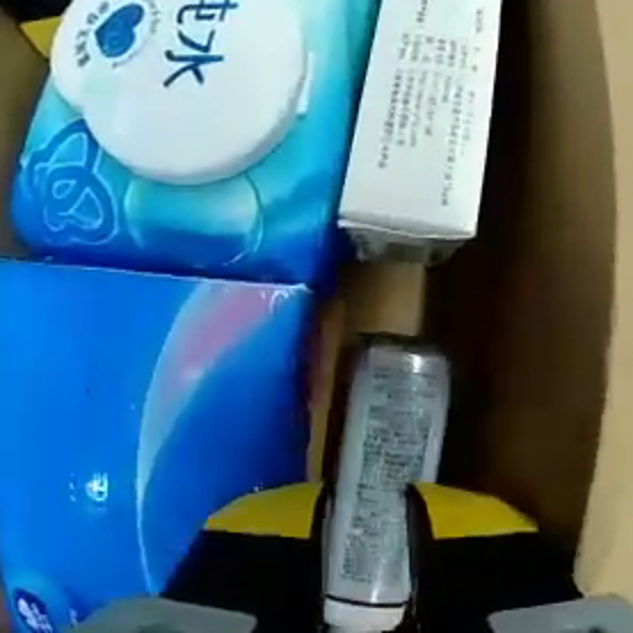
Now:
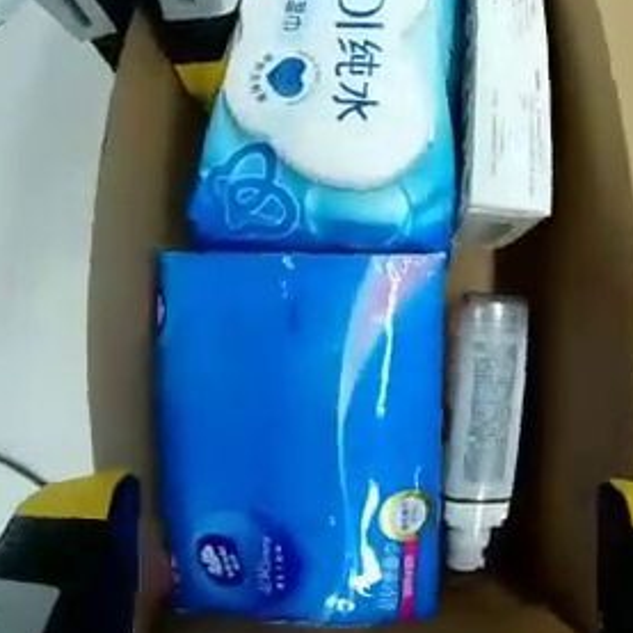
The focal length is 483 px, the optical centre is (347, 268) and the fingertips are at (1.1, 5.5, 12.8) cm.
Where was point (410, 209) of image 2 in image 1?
[260, 214]
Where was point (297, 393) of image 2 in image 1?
[98, 453]
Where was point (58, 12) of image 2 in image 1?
out of view
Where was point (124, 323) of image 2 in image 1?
out of view
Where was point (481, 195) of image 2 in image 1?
[358, 198]
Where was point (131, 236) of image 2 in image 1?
out of view
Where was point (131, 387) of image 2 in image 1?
out of view
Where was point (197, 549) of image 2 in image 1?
[14, 600]
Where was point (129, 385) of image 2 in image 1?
out of view
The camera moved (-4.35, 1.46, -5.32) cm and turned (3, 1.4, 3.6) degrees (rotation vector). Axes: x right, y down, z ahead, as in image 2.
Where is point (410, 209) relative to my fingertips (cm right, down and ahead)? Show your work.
Same point in image 1: (260, 214)
Lens distortion: small
Without the rotation = (260, 214) rotated by (-3, -1.4, -3.6) degrees = (246, 245)
Shift in x = 246 - 410 = -164 px
Pixels from centre = 246 - 347 = -101 px
Depth = (focal length × move right - pixels from centre × move ahead) / shift = (483 × (-4.35) - (-101) × (-5.32)) / (-164) = (-2101.05 - 537.32) / (-164) = -2638.37 / (-164) = 16.1 cm
Right of the camera = (x - centre x) × depth / focal length = (410 - 347) × 16.1 / 483 = 2.1 cm
Down from the camera = (y - centre y) × depth / focal length = (209 - 268) × 16.1 / 483 = -2.0 cm
Offset = (right, down, depth) - fingertips = (2.1, -2.0, 16.1) - (1.1, 5.5, 12.8) = (1.0, -7.5, 3.3) cm
Between the fingers? no
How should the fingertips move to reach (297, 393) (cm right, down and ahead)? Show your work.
Same point in image 1: (98, 453)
Lens distortion: too large to triangulate
Depth by eye ≈ 14.6 cm
Right of the camera ≈ -1.6 cm
Down from the camera ≈ 3.9 cm
Offset = (right, down, depth) - fingertips = (-1.6, 3.9, 14.6) - (1.1, 5.5, 12.8) = (-2.7, -1.6, 1.8) cm
Between the fingers? no
